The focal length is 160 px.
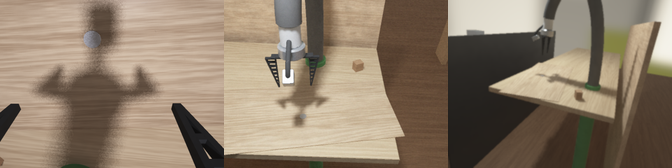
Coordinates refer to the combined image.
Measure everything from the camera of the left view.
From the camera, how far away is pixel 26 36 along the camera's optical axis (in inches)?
8.50

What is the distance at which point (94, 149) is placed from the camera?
336mm

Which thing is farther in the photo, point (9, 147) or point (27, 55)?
point (9, 147)

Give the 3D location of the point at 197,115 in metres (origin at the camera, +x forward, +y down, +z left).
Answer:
(0.280, 0.054, -0.148)

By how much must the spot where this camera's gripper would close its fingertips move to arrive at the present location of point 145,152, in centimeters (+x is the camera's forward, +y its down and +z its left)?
(23.9, 12.8, -7.8)

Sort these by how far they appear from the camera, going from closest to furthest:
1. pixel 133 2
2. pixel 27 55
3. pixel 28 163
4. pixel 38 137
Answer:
pixel 133 2, pixel 27 55, pixel 38 137, pixel 28 163

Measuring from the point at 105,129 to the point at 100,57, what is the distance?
144 millimetres

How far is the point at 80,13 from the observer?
20.0 cm

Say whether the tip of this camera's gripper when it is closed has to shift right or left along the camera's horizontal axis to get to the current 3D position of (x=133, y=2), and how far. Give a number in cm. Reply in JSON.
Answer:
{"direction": "right", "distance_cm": 3.5}

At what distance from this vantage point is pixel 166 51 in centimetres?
22.3

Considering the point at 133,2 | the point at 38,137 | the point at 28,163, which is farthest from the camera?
the point at 28,163

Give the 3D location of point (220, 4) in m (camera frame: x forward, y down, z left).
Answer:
(0.192, -0.093, -0.128)

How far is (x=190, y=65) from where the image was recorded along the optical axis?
232 millimetres

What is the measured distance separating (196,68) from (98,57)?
0.142 m

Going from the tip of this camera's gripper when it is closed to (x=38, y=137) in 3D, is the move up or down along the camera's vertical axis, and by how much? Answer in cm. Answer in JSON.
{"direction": "down", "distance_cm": 9.2}

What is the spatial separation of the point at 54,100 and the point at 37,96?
0.028 metres

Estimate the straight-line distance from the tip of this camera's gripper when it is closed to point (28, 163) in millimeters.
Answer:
359

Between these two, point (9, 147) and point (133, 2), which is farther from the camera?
point (9, 147)

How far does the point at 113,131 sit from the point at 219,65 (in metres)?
0.205

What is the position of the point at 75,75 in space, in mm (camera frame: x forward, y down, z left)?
(244, -13, 54)

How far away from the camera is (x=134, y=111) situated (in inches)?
10.94

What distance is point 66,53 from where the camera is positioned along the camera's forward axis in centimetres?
22.7

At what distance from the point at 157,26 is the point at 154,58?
1.72 inches

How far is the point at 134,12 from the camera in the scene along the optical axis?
0.198 meters

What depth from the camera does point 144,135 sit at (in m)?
0.312

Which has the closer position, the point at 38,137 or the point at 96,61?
the point at 96,61

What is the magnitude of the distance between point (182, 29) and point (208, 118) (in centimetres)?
16.8
